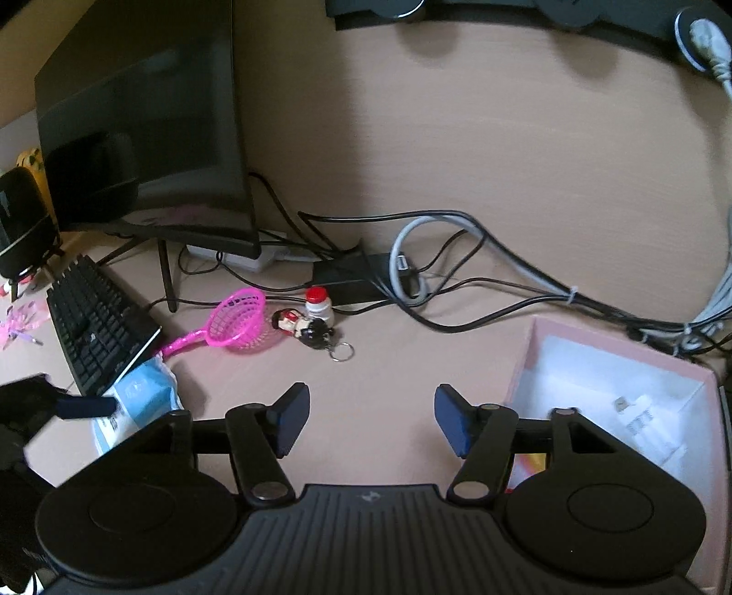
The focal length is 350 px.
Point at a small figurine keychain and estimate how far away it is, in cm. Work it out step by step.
Pixel: (311, 331)
Edges: (307, 345), (321, 319)
Apparent span = √((321 - 307)² + (345 - 319)²) = 30 px
Actual span ≈ 2.6 cm
Distance = focal length · actual span / apparent span = 350 · 2.6 / 30 = 30.3 cm
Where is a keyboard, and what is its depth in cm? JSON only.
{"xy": [105, 333], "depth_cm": 29.2}
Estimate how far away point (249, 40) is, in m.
0.29
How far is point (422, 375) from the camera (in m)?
0.28
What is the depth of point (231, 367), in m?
0.30
